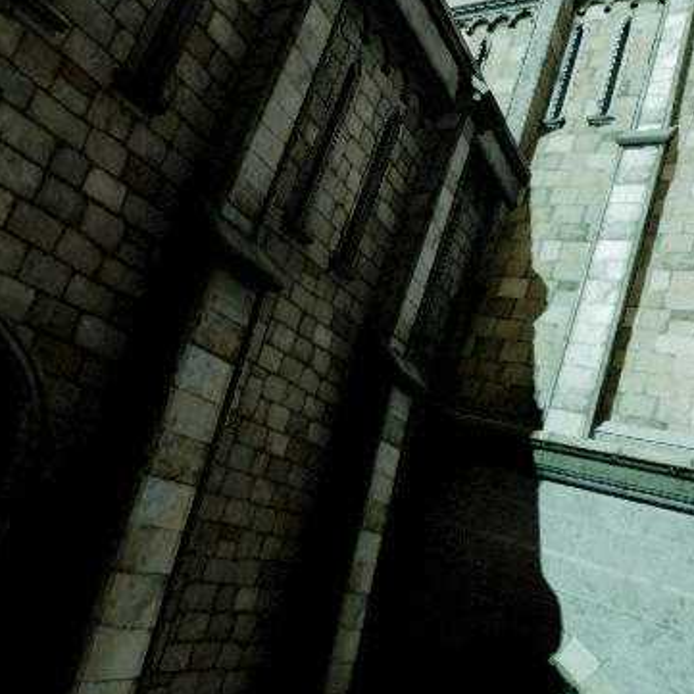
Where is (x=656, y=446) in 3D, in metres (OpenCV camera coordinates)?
(4.31, 1.39, 8.00)

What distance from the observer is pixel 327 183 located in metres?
7.87

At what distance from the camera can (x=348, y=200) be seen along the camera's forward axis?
8.23 metres

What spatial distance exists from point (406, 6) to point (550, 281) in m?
4.85

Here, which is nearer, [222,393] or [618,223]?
[222,393]

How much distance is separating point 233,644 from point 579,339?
6357 millimetres

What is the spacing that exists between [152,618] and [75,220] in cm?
334

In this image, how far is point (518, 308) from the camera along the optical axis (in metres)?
10.6

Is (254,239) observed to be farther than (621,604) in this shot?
No

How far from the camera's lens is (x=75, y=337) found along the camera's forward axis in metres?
5.49

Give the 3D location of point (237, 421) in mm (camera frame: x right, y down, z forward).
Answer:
(-1159, 836, 6929)

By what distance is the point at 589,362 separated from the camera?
8899 millimetres

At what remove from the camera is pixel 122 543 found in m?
4.99

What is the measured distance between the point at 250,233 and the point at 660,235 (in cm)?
705

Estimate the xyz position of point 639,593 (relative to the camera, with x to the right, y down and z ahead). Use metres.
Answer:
(3.86, 3.25, 7.55)

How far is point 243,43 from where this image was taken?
6.67 meters

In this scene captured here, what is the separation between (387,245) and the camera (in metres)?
8.99

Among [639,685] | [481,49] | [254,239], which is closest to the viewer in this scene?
[254,239]

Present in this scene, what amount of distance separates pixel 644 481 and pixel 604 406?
1.45 m

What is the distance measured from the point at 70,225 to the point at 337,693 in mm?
5831

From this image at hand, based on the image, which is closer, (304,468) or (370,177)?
(304,468)

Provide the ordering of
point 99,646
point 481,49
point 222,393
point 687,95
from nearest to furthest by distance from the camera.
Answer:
point 99,646, point 222,393, point 687,95, point 481,49

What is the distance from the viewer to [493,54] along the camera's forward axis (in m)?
13.8
